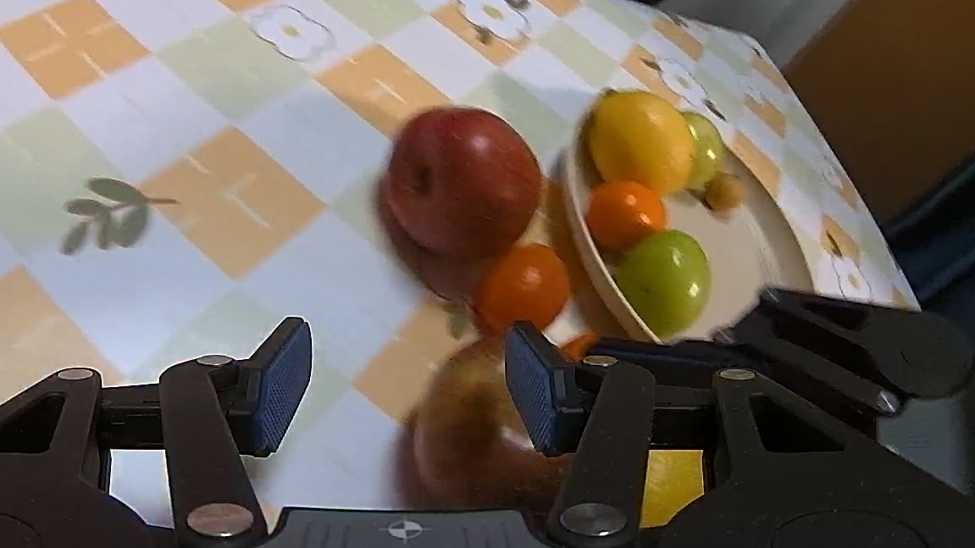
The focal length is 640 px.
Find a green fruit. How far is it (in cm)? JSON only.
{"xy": [666, 274], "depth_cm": 26.4}
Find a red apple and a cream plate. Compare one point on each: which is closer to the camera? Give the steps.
Red apple: pixel (463, 179), depth ≈ 23.2 cm
Cream plate: pixel (750, 247), depth ≈ 37.1 cm
Comparison: 23.2 < 37.1
Closer to the camera: red apple
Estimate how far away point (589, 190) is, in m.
0.329
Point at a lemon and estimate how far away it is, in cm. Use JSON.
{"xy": [642, 141], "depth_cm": 30.7}
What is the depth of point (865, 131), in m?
0.797
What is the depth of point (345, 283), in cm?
24.6
